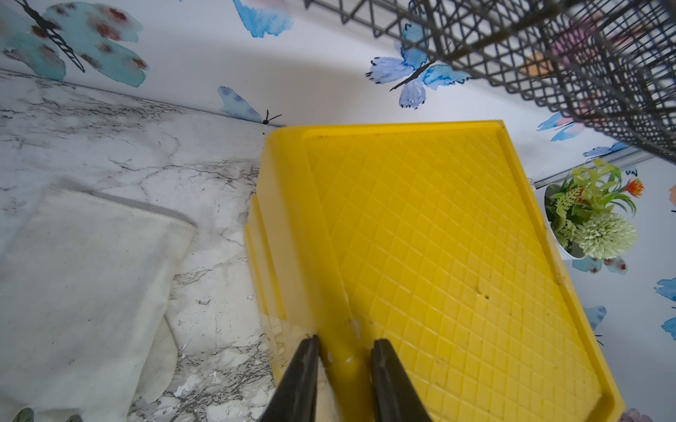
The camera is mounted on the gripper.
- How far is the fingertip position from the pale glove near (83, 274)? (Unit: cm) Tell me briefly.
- Something like 27.1 cm.
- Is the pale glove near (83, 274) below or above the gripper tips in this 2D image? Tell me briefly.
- The pale glove near (83, 274) appears above the gripper tips in the 2D image.
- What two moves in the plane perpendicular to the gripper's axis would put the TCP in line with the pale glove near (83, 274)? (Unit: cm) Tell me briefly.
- It's 24.1 cm to the left and 5.8 cm down.
